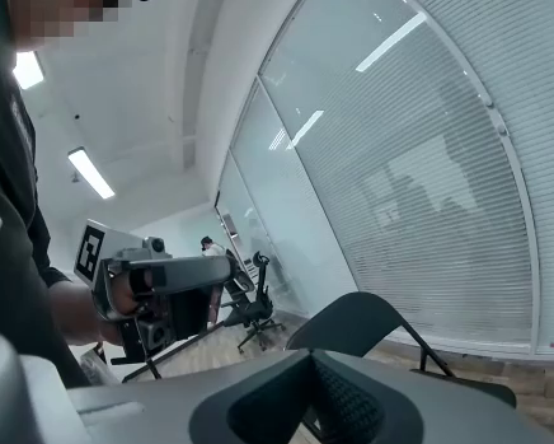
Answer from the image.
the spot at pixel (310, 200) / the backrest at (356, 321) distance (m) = 1.14
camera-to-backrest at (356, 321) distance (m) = 0.50
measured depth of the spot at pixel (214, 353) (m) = 2.65
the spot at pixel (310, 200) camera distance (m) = 1.54
